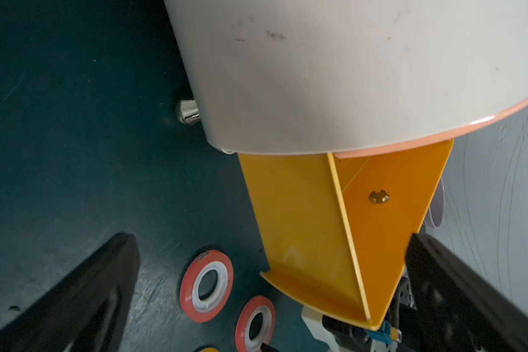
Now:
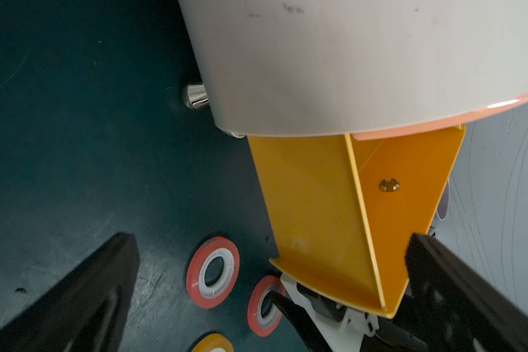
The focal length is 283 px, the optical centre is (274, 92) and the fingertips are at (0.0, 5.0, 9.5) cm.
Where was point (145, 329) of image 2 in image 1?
[138, 344]
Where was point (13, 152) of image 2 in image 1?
[8, 171]
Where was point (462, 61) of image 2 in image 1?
[433, 84]
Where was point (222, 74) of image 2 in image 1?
[212, 93]
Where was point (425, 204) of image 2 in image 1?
[413, 215]
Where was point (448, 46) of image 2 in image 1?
[420, 71]
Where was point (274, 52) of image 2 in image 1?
[259, 75]
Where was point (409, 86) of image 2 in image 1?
[385, 108]
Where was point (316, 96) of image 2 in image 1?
[298, 117]
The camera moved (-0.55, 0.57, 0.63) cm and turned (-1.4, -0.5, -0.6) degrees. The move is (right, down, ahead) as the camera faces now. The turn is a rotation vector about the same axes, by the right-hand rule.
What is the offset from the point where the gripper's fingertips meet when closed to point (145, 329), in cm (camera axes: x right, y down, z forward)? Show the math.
Same point in image 1: (138, 344)
Lens distortion: small
Corrected for the turn = (138, 344) rotated by (1.4, 0.5, 0.6) degrees = (141, 329)
Parallax in x = 141 - 145 = -4 px, too small to triangulate
Depth ≈ 21.8 cm
Right of the camera ≈ -10.0 cm
Down from the camera ≈ 17.1 cm
From the fingertips = (right, down, depth) - fingertips = (-10.0, 17.1, 21.8) - (0.0, 5.0, 9.5) = (-10.0, 12.1, 12.3) cm
Between the fingers? no
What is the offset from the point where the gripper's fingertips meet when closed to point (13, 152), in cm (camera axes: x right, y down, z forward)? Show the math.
Same point in image 1: (8, 171)
Lens distortion: small
Corrected for the turn = (8, 171) rotated by (1.4, 0.5, 0.6) degrees = (14, 160)
Parallax in y = 160 - 152 = 8 px, too small to triangulate
Depth ≈ 16.9 cm
Right of the camera ≈ -15.6 cm
Down from the camera ≈ 3.4 cm
From the fingertips = (right, down, depth) - fingertips = (-15.6, 3.4, 16.9) - (0.0, 5.0, 9.5) = (-15.6, -1.6, 7.4) cm
Between the fingers? no
